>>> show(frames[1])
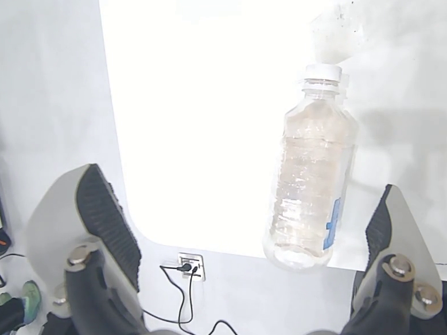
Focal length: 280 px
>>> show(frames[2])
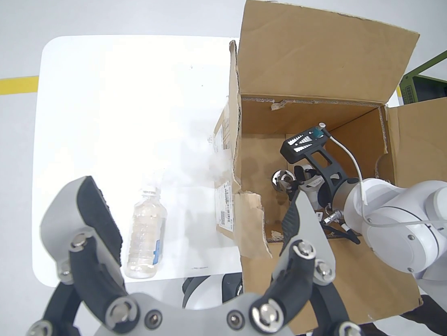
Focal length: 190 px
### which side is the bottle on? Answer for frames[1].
right

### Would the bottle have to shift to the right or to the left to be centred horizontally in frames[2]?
right

